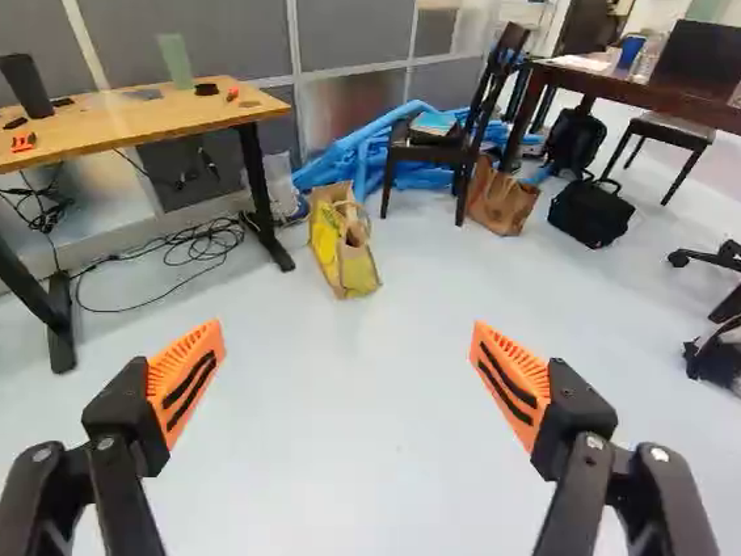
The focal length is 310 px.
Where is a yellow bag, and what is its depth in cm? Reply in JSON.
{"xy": [341, 251], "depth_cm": 120.8}
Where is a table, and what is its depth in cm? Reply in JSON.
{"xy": [177, 109], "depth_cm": 101.3}
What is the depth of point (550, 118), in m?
3.015
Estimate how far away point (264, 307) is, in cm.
131.5
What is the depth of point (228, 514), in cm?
77.9
